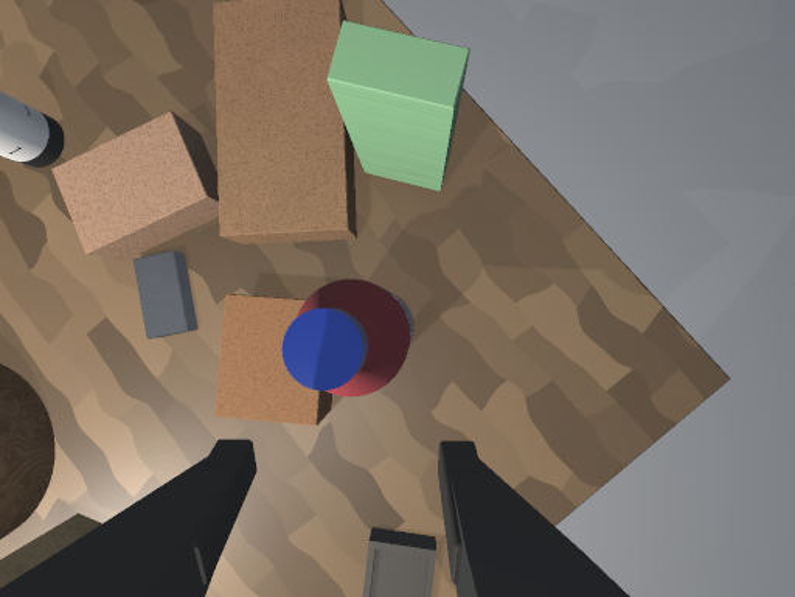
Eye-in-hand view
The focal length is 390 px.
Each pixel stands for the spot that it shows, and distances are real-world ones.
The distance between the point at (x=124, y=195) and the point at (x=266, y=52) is 15.6 cm.
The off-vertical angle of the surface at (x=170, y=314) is 90 deg.
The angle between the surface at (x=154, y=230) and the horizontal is 89 deg.
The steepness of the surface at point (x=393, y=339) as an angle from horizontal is 66 deg.
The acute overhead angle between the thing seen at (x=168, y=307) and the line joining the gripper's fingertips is 78 deg.
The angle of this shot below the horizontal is 86 deg.
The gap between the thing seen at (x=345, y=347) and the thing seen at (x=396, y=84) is 9.4 cm.
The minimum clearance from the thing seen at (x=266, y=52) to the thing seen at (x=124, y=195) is 0.8 cm.
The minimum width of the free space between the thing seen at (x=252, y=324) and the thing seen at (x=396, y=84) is 11.3 cm.
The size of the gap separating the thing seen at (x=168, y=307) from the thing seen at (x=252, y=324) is 4.5 cm.
